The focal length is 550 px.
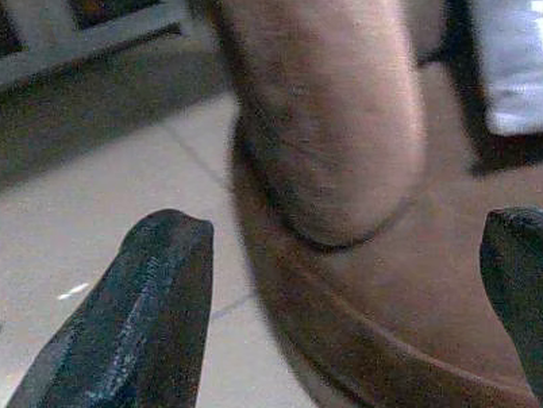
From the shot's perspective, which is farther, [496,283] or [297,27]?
[297,27]

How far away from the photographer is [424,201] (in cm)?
50.8

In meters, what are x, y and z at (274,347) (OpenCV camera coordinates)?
(0.006, 0.217, 0.841)

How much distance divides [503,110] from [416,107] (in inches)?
2.93

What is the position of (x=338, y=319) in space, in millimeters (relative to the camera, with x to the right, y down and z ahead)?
(62, 106, 506)

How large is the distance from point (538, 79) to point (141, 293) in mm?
447

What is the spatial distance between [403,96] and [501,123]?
93 mm

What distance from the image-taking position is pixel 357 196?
0.441 meters

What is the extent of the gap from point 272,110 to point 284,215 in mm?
170

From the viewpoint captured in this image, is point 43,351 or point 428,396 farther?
point 428,396

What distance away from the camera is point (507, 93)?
1.467 feet

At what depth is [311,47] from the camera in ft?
1.230

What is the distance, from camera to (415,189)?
1.708 feet

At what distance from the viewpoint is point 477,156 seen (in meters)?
0.532

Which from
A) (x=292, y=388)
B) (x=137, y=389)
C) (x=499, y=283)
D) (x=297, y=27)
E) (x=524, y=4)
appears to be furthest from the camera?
(x=292, y=388)

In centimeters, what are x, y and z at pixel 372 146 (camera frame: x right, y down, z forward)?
(7.7, -4.4, 41.6)

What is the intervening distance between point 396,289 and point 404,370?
0.071m

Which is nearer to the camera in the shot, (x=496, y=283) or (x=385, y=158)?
(x=496, y=283)

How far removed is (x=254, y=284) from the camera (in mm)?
925

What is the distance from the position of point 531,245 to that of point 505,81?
420 mm

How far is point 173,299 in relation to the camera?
0.075 meters

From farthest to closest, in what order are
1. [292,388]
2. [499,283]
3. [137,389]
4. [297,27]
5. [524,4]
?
[292,388], [524,4], [297,27], [499,283], [137,389]

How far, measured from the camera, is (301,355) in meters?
0.681
